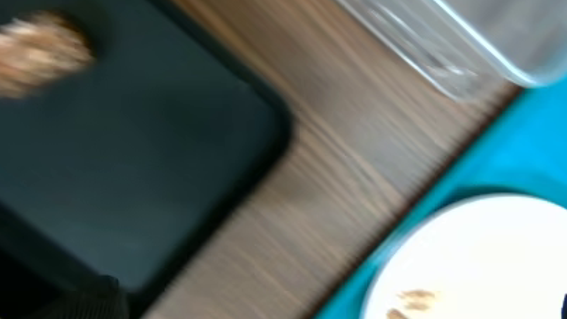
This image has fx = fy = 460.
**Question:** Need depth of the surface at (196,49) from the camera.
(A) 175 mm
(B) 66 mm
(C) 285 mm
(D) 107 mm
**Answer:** (C)

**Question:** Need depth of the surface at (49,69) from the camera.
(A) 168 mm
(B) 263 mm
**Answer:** (B)

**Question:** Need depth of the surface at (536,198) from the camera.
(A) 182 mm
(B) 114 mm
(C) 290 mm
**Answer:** (C)

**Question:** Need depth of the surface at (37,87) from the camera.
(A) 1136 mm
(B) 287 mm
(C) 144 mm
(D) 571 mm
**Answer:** (B)

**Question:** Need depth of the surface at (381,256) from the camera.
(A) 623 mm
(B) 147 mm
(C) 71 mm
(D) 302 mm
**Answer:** (D)

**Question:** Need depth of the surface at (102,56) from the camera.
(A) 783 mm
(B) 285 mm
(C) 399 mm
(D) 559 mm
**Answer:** (B)

